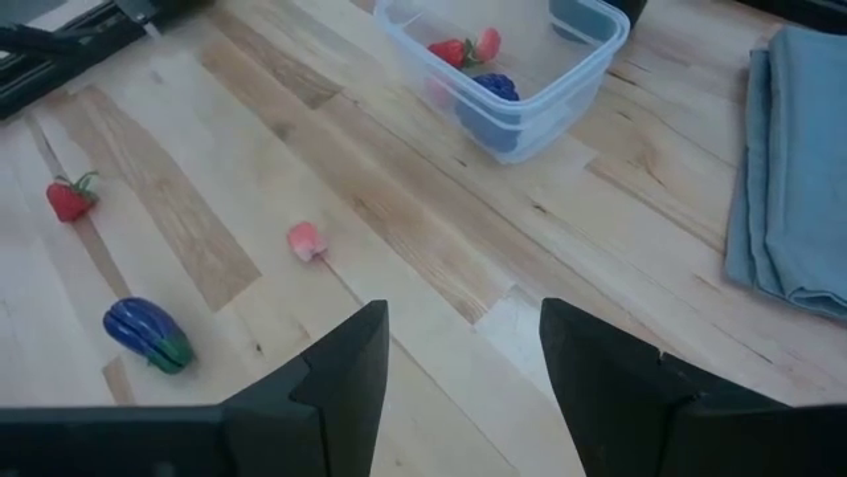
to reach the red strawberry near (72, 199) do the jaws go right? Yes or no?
no

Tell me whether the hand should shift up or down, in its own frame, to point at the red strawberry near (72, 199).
You'd move down.

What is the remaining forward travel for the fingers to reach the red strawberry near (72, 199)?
That'd be 27.3 cm.

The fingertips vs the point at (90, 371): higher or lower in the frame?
In the frame, the fingertips appear higher than the point at (90, 371).

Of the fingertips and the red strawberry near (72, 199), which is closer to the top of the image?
The red strawberry near (72, 199) is nearer the top of the image than the fingertips.

